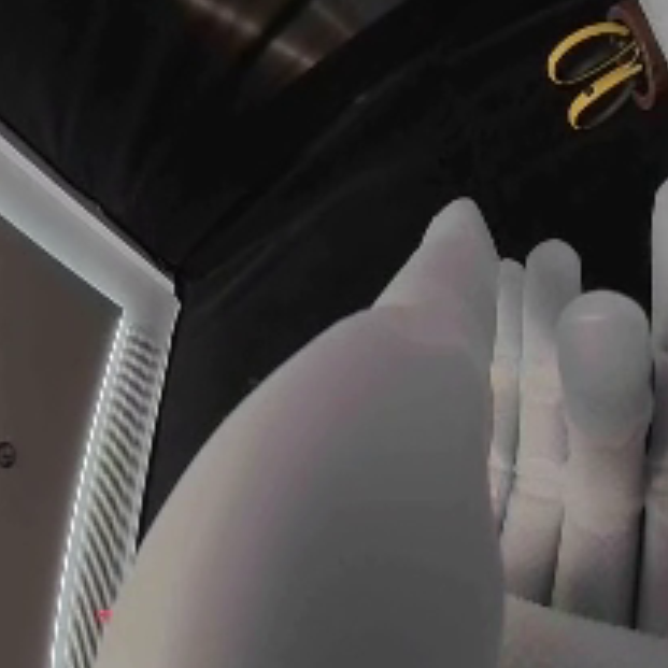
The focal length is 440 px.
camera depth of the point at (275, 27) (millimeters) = 1131
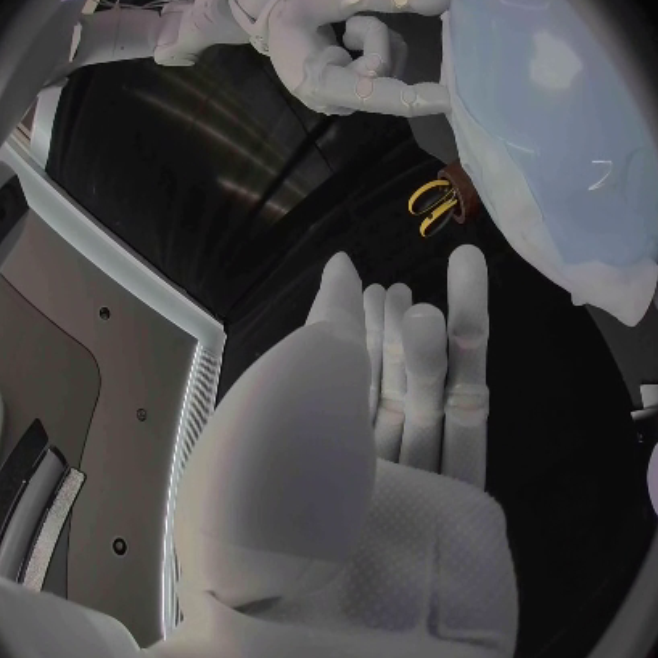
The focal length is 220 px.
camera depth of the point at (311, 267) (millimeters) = 1181
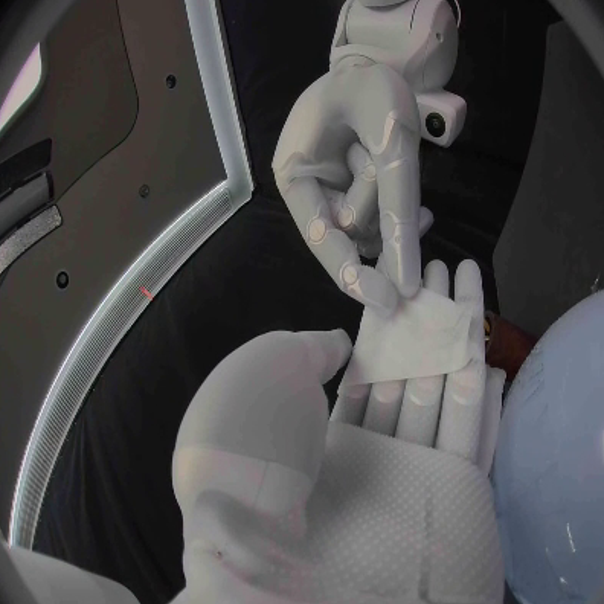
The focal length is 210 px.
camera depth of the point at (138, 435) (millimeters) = 747
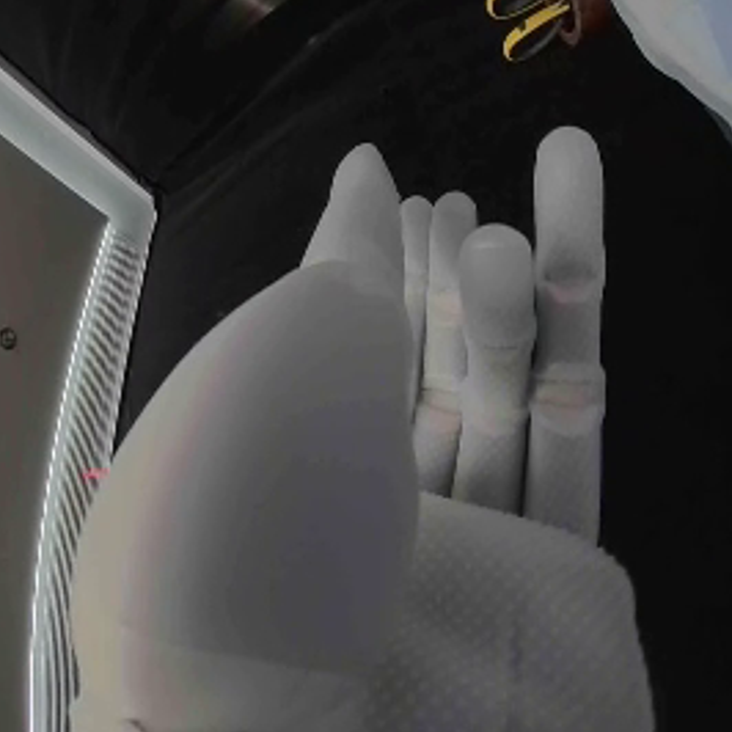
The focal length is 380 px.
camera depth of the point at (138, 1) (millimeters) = 812
